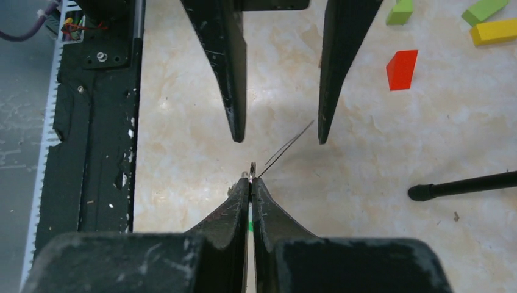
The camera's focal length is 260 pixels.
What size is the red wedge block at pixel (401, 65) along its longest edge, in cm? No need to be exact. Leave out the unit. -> 5
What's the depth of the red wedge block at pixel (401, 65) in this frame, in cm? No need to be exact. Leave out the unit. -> 32
